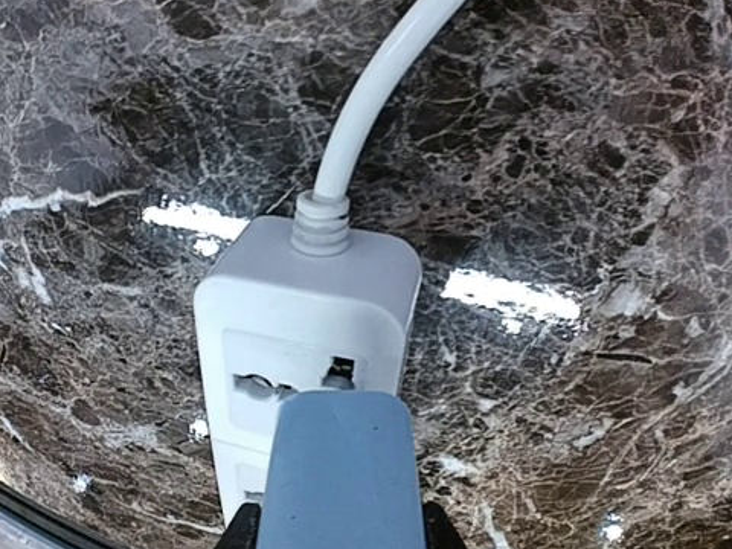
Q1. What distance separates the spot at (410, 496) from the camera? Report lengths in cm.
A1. 7.9 cm

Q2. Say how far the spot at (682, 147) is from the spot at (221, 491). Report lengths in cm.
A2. 16.2 cm

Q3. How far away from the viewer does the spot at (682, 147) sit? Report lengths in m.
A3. 0.104 m

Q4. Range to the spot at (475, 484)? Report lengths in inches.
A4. 6.7 in

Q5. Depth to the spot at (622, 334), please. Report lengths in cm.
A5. 13.1 cm

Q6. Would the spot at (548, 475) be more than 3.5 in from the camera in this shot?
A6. yes

